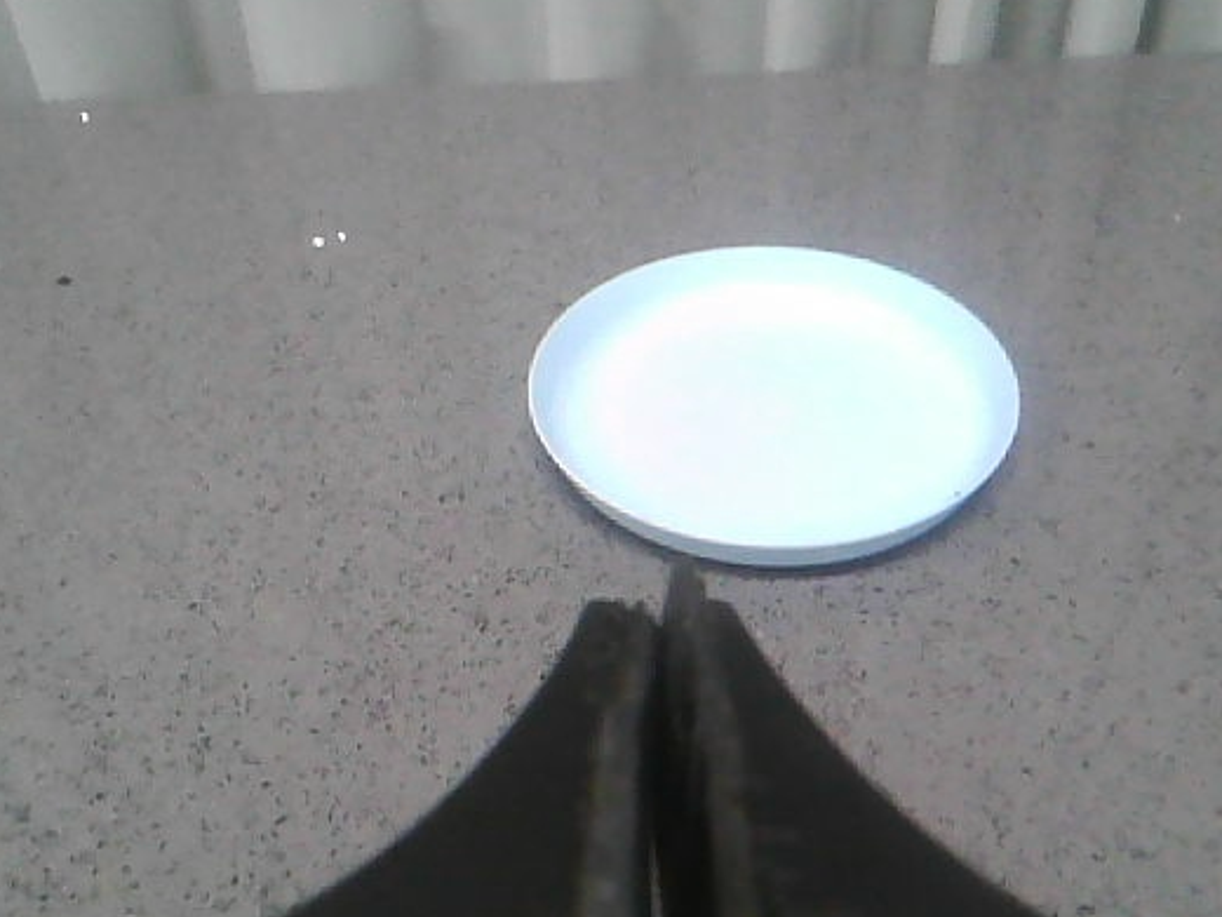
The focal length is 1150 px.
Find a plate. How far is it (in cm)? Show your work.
Location: (760, 407)
Endpoints: (529, 406), (1018, 406)
Span in pixels = 1018 - 529 = 489 px
Physical span ≈ 18.0 cm
Distance from the camera = focal length * physical span / span in pixels = 1150 * 18.0 / 489 = 42.3 cm
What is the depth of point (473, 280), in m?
0.53
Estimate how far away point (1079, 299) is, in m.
0.51
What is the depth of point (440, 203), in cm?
59.1
